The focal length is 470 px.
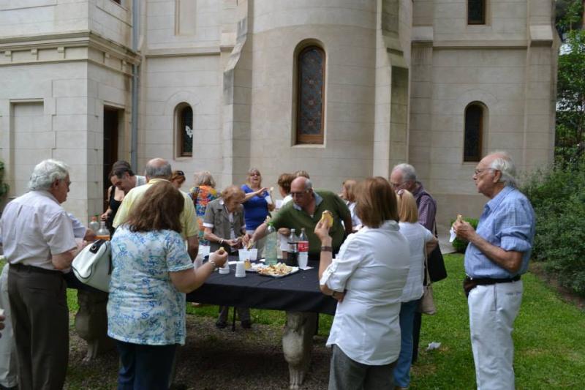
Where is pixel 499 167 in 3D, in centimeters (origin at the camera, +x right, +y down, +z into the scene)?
(151, -20, 345)

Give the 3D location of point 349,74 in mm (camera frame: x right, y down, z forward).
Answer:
(1376, -2929, 11477)

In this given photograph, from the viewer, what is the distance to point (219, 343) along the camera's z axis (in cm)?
573

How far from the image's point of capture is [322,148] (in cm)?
1159

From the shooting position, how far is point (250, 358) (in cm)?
530

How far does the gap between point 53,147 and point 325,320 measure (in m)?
9.53

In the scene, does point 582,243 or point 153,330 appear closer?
point 153,330

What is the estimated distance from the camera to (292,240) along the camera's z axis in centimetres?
493

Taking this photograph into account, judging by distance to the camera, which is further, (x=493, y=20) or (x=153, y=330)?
(x=493, y=20)

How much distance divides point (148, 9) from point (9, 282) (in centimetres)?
1297

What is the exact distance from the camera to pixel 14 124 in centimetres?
1305

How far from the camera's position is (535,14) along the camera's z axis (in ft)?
45.6

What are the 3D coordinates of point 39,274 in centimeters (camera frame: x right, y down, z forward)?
(-202, 63, 376)

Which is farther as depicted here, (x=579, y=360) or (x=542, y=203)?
(x=542, y=203)

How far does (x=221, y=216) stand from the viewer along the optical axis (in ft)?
19.7

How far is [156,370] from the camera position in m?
3.20

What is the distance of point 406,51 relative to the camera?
1259 cm

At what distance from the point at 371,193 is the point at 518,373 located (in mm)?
3302

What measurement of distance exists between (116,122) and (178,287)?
1263 centimetres

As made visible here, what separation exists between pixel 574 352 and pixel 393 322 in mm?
3889

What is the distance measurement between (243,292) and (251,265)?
722mm

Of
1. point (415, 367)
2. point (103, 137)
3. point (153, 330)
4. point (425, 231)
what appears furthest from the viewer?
point (103, 137)

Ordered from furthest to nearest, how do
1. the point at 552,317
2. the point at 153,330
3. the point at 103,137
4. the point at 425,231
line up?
the point at 103,137 → the point at 552,317 → the point at 425,231 → the point at 153,330
